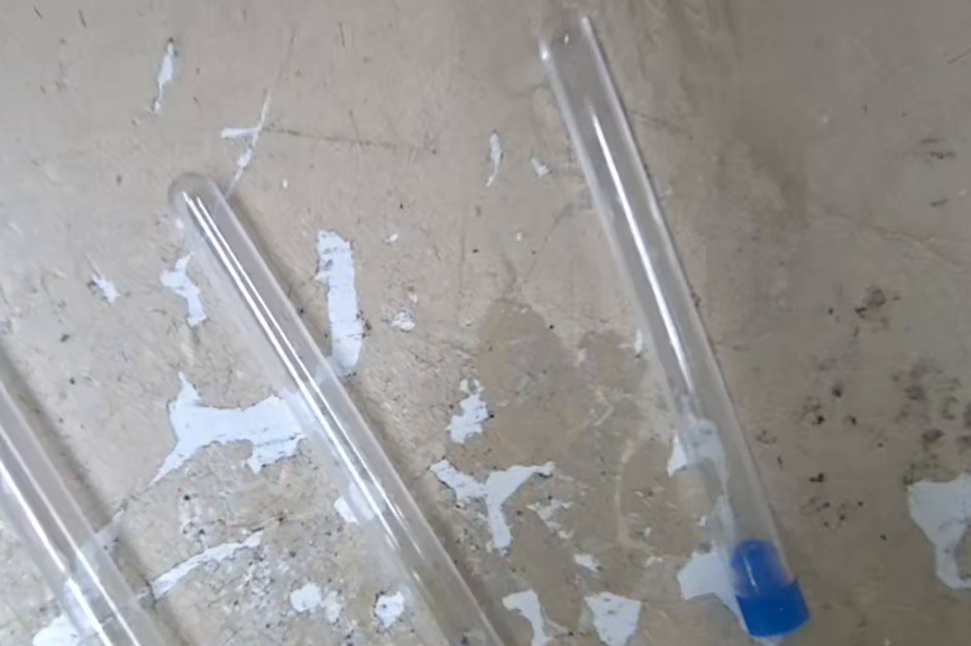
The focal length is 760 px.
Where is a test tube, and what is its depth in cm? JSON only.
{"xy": [744, 533], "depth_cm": 20.3}
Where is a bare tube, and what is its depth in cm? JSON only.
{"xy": [385, 509], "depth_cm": 19.7}
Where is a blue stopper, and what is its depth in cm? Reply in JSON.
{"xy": [775, 607], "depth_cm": 19.0}
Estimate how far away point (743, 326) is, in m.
0.206
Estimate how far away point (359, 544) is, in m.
0.196
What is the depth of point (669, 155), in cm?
20.7
